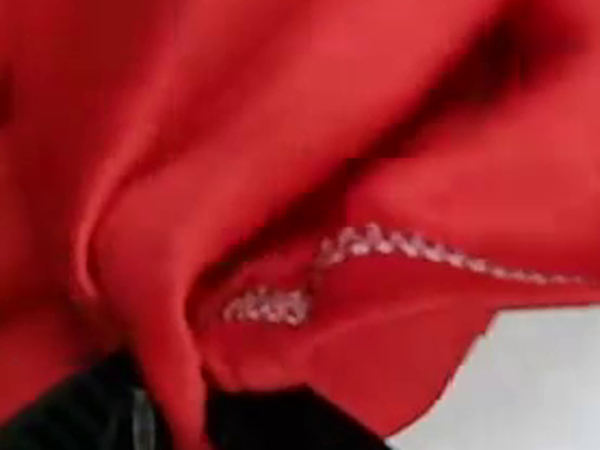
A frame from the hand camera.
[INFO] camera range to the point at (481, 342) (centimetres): 20
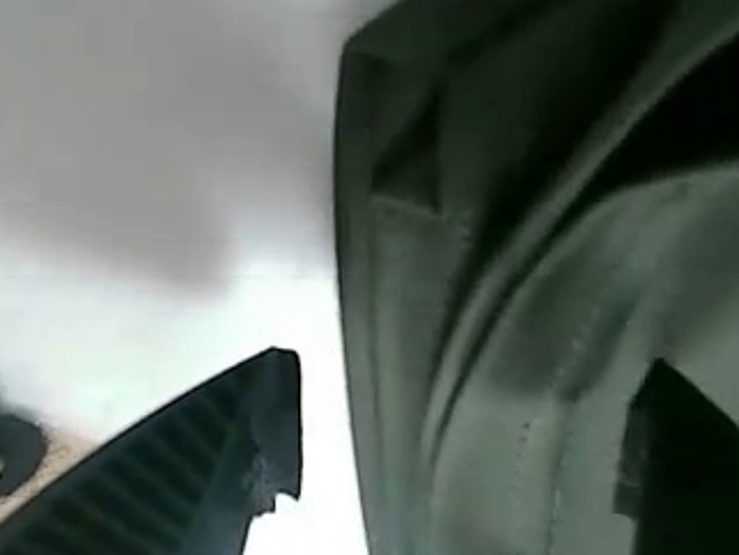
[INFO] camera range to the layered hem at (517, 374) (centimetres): 14
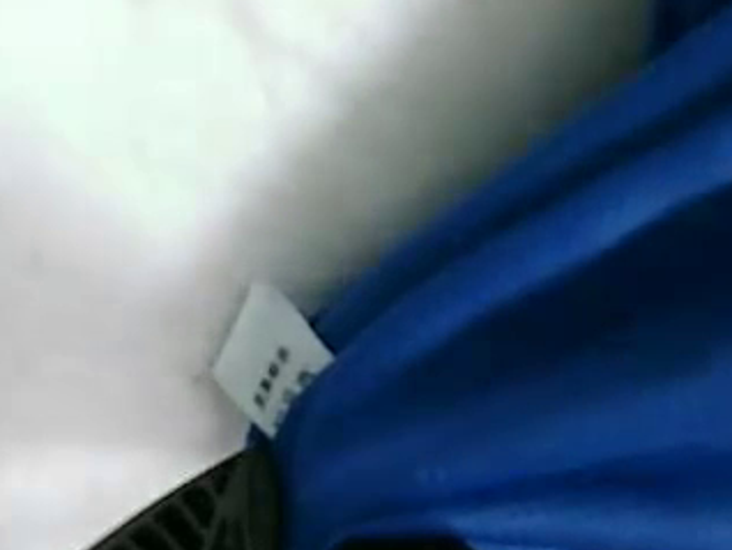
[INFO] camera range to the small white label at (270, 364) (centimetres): 12
